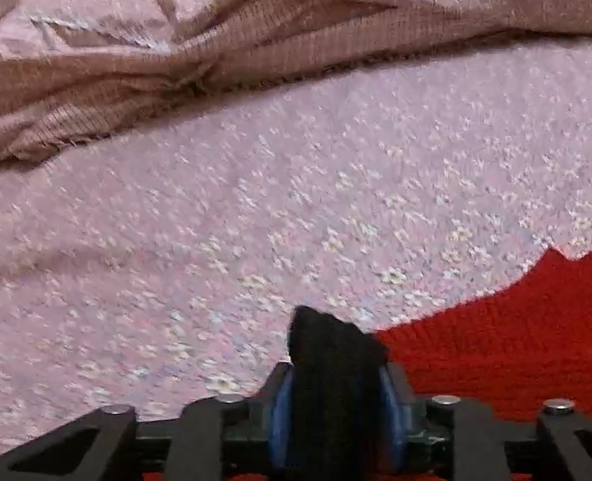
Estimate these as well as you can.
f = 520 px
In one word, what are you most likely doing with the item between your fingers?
Grasping
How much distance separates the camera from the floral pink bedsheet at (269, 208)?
33.1 centimeters
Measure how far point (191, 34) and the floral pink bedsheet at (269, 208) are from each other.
23.8 centimeters
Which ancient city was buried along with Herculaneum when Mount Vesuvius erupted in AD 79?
Pompeii
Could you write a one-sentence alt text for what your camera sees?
A robot gripper holds dark fabric beside a red knitted item on a pink sheet with a small floral print.
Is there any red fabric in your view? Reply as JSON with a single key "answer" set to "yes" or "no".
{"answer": "yes"}
